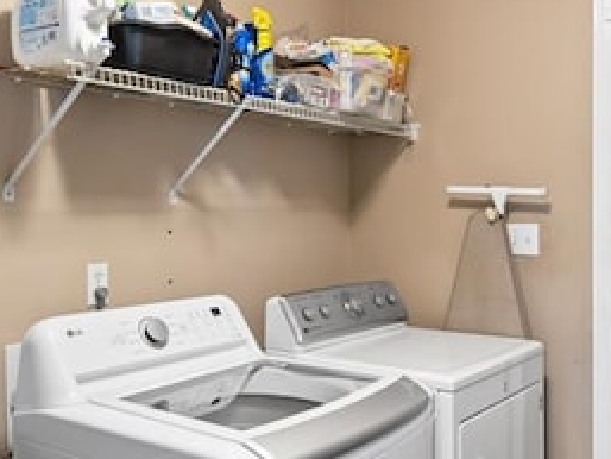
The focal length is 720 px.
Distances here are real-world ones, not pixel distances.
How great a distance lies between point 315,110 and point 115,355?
1.05 m

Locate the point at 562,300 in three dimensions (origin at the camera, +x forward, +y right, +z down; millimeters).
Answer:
(2543, 888, 252)

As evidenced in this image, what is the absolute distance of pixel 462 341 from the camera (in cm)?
247

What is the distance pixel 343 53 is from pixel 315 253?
2.56 feet

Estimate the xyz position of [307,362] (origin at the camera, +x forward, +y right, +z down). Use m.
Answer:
(2.01, 0.00, 0.38)

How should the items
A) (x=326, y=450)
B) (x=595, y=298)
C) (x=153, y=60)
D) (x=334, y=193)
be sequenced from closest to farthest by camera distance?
(x=326, y=450), (x=153, y=60), (x=595, y=298), (x=334, y=193)

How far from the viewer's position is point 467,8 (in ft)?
8.98

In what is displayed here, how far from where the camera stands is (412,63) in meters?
2.87

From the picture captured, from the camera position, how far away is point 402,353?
7.38ft

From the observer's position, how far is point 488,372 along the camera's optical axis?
208cm

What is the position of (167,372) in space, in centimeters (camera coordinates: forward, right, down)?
(182, -36, 37)

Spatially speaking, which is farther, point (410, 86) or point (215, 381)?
point (410, 86)

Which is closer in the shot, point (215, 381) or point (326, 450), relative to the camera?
point (326, 450)

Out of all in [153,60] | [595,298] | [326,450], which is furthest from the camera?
[595,298]

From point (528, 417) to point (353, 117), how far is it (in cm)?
116

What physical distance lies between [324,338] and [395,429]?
0.79 m

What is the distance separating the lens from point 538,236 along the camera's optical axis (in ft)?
8.49

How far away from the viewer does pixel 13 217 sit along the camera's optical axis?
69.1 inches

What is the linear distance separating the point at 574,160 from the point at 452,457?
1172 millimetres

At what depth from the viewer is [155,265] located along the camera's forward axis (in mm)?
2133

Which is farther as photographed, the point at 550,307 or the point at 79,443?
the point at 550,307

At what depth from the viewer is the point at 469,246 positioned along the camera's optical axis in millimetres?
2715

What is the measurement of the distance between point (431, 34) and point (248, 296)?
1248mm
